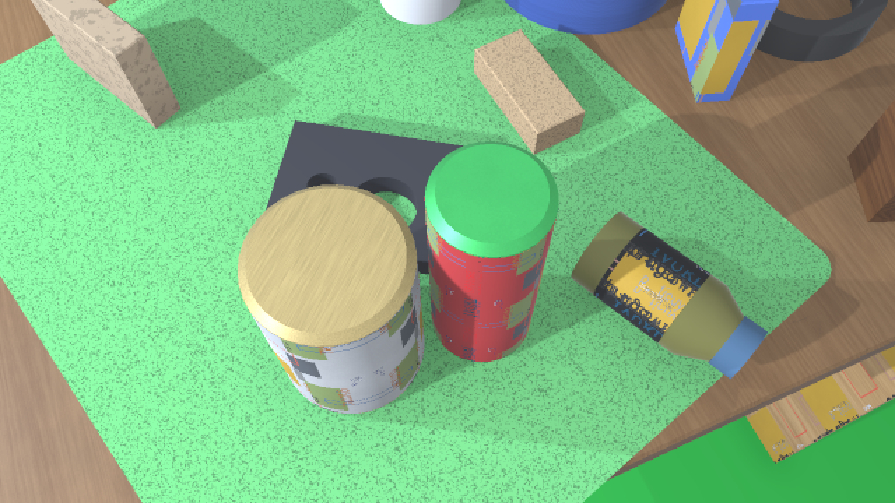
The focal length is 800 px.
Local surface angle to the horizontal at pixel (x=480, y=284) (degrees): 90
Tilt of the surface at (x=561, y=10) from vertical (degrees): 7
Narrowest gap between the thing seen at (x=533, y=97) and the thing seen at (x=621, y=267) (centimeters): 7
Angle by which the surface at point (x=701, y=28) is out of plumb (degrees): 0
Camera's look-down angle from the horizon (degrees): 64
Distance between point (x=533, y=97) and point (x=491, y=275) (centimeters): 18
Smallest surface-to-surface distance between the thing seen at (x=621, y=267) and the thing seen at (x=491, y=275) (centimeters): 2
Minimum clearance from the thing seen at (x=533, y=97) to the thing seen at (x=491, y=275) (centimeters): 8
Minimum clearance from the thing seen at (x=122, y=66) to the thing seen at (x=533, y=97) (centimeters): 18
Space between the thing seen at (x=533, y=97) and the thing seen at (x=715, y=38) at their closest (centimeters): 8
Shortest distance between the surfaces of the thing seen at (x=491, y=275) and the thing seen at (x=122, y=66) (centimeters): 20
